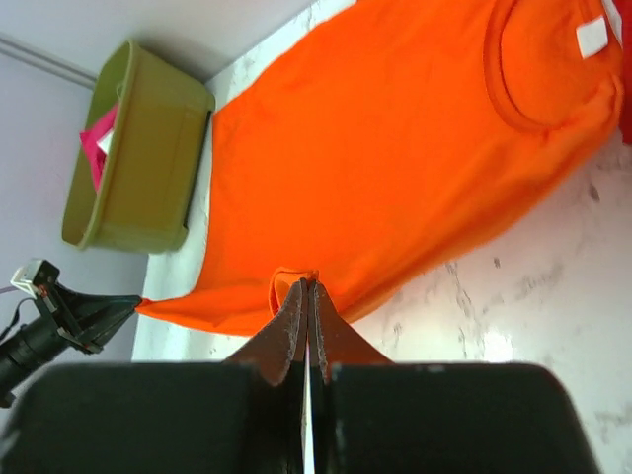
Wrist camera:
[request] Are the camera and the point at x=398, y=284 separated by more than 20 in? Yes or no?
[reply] no
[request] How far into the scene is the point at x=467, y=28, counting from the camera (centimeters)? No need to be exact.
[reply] about 35 cm
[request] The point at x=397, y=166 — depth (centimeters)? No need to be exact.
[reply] about 39 cm
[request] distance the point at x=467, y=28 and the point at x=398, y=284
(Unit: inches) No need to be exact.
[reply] about 9 in
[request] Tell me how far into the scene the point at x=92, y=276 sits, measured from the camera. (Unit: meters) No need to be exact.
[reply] about 0.83 m
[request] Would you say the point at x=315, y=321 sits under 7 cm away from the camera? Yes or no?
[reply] no
